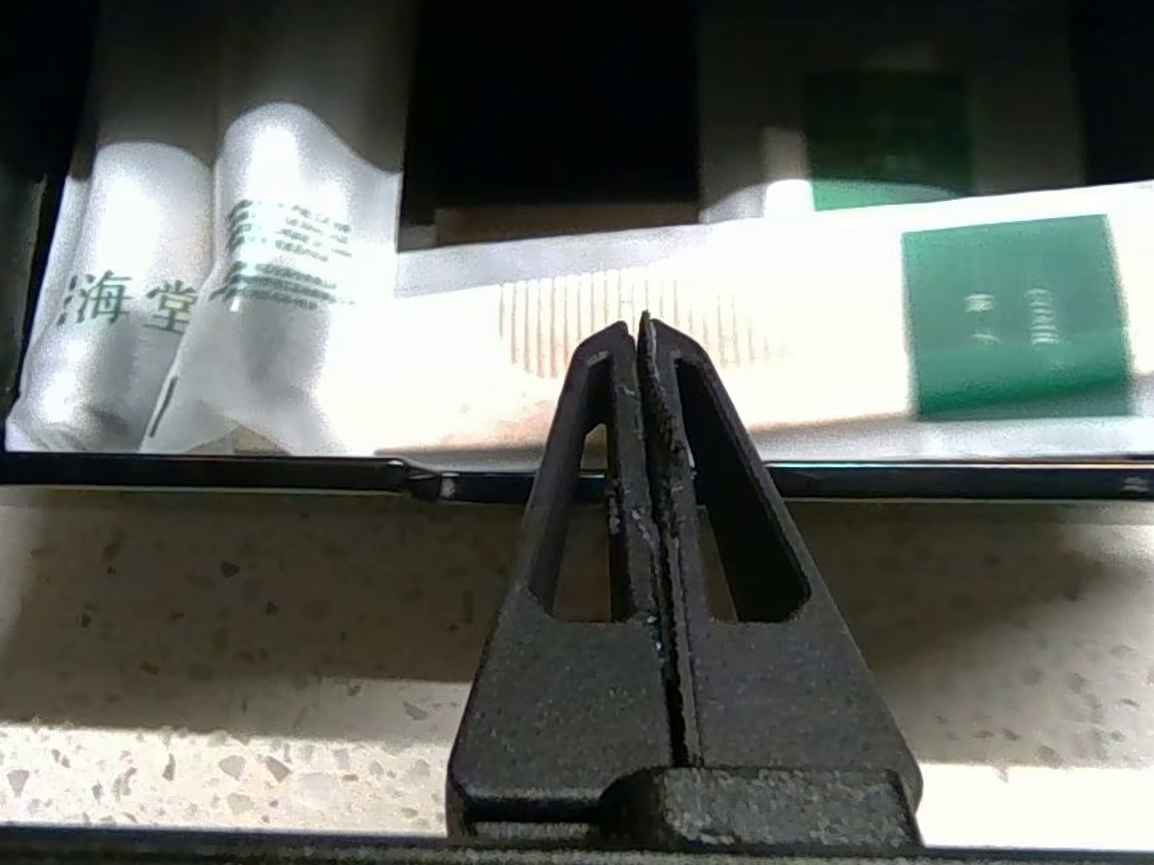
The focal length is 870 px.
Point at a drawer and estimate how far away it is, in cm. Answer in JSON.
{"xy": [550, 80], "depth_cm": 16.0}
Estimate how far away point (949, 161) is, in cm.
14.7
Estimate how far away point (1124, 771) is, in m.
0.145
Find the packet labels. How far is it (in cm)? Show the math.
Pixel: (1017, 312)
Edge pixels: (1008, 222), (1024, 418)
Apparent size = √((1024 − 1008)² + (418 − 222)²) = 197 px
Physical size ≈ 2.8 cm
Depth = focal length × physical size ÷ apparent size = 870 × 2.8 ÷ 197 = 12.4 cm
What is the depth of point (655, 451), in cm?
10.5
